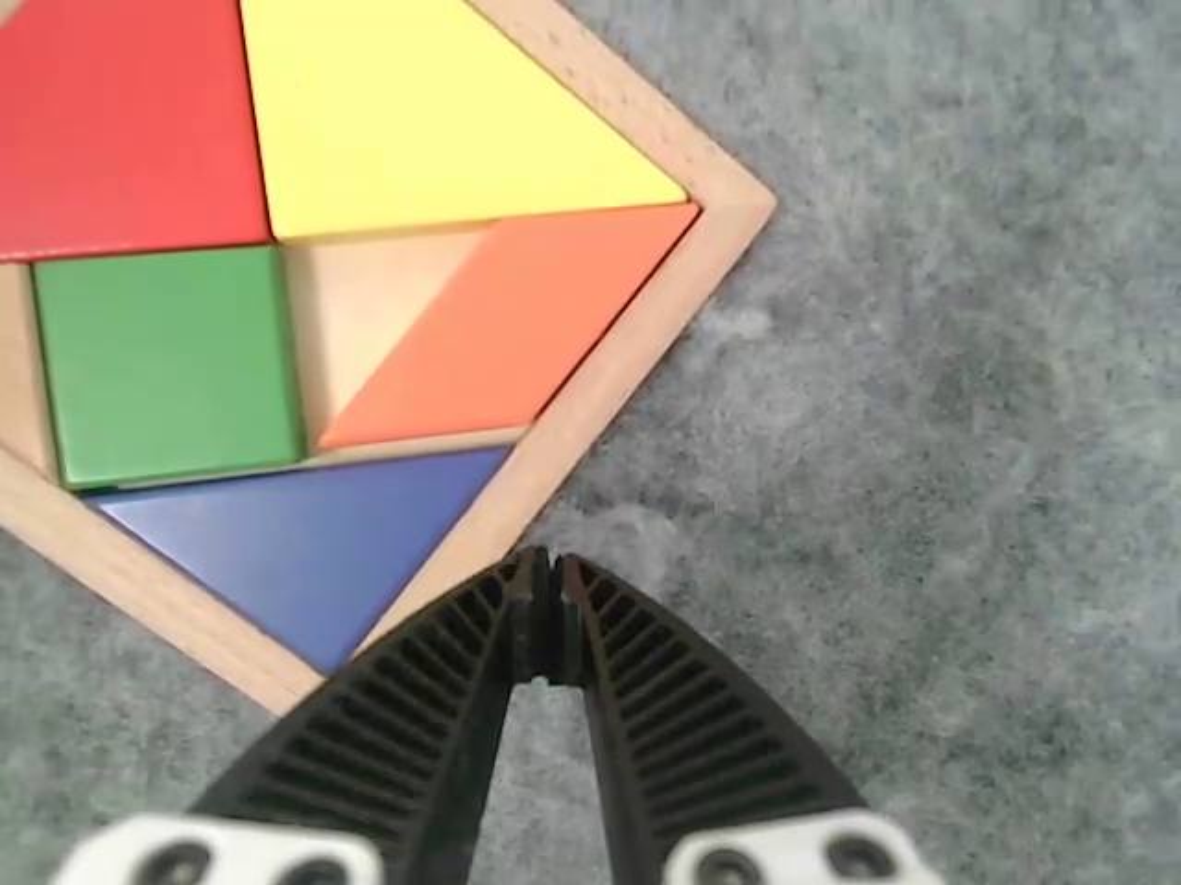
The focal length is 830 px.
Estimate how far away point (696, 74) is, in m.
0.16
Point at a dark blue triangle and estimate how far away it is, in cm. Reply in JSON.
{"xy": [305, 533], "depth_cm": 14.0}
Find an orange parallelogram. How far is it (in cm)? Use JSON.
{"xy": [519, 312], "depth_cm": 14.5}
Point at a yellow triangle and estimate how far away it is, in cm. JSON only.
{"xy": [406, 111], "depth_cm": 14.1}
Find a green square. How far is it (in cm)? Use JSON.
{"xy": [167, 362], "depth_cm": 13.5}
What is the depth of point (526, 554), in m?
0.13
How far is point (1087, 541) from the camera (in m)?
0.17
